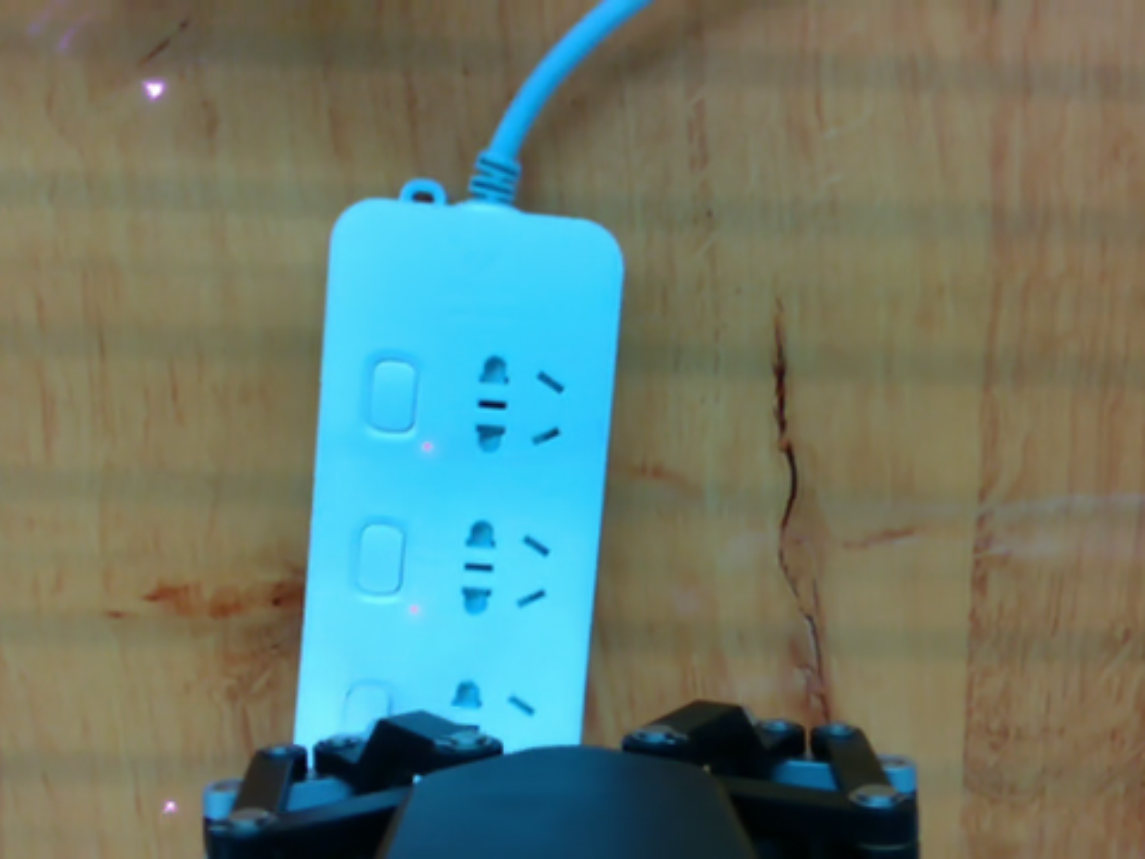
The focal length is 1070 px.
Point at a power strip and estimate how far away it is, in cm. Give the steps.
Location: (473, 285)
Opposite edges: (315, 460), (605, 480)
Apparent span = √((605 − 315)² + (480 − 460)²) = 291 px
Actual span ≈ 7.4 cm
Distance from the camera = focal length × actual span / apparent span = 1070 × 7.4 / 291 = 27.2 cm
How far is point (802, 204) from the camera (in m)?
0.299
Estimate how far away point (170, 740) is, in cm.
30.5
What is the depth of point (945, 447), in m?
0.307
